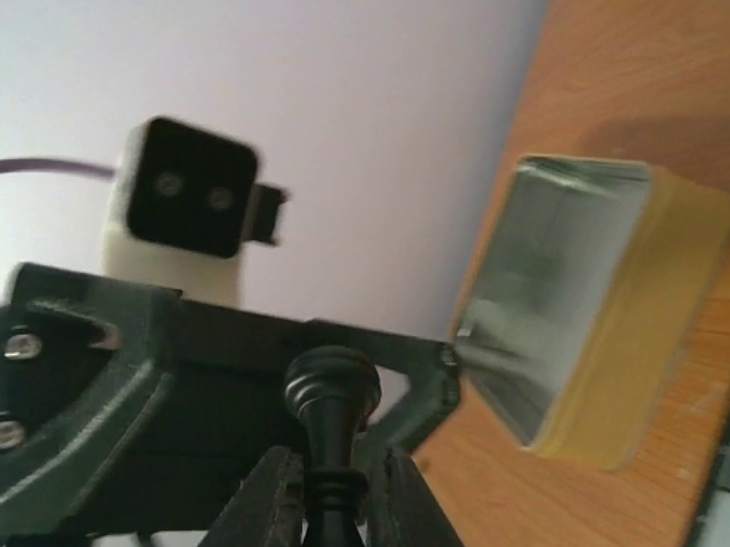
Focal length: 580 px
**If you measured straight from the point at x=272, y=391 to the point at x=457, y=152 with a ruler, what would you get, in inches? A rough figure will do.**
23

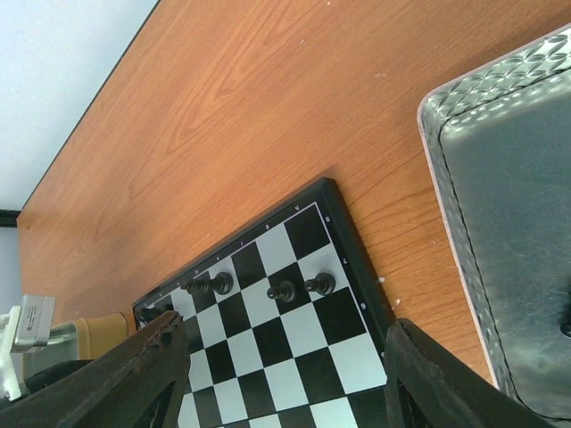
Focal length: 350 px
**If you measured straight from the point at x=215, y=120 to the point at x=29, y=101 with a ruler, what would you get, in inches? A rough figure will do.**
16

